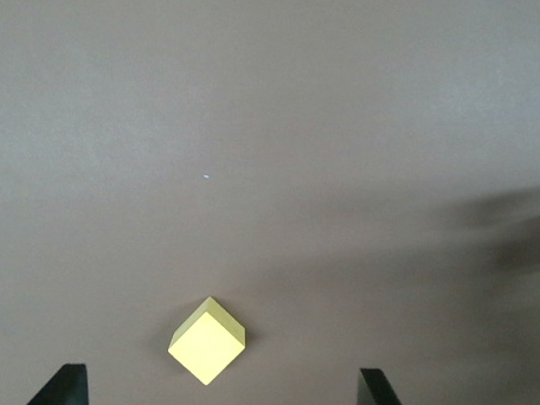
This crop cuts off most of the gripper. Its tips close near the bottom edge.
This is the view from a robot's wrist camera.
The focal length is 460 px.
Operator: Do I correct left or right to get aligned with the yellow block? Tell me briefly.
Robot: Easy: left.
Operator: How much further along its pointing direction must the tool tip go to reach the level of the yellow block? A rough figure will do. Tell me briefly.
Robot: 34 cm from the fingertips.
